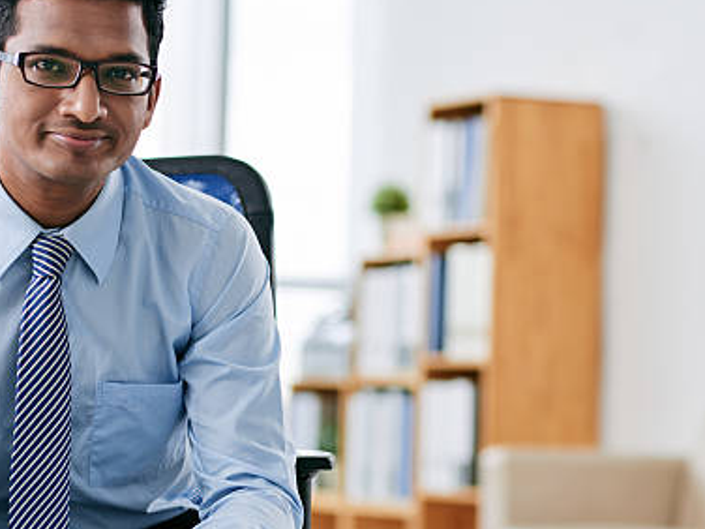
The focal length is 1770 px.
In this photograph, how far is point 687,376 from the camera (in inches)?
193

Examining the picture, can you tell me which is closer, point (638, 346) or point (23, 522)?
point (23, 522)

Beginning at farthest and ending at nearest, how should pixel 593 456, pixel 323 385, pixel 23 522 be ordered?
pixel 323 385, pixel 593 456, pixel 23 522

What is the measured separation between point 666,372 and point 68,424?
3391mm

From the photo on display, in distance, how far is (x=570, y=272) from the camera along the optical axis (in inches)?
200

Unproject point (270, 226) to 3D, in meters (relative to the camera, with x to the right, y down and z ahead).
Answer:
(-0.10, -0.05, 2.25)

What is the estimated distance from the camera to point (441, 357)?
5146mm

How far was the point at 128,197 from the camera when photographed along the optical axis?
6.42 feet

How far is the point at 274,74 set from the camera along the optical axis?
240 inches

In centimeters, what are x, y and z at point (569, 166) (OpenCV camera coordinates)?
(62, -28, 508)

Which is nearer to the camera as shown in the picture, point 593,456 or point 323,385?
point 593,456

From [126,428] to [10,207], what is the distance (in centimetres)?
27

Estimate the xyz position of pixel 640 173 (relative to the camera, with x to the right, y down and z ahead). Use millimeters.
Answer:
(820, -259, 5059)

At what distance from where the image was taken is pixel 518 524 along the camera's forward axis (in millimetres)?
4391

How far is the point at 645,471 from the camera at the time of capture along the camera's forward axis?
4564 millimetres

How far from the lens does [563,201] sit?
5.07 metres

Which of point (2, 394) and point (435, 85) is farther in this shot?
point (435, 85)

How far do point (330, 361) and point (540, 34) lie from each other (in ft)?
4.00

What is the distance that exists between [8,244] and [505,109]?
3.23 metres

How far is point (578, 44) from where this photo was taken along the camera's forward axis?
5.29 metres

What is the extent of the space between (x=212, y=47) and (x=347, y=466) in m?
1.54

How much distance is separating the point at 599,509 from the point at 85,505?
2.81 meters

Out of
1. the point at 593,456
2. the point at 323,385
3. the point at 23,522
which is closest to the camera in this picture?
the point at 23,522
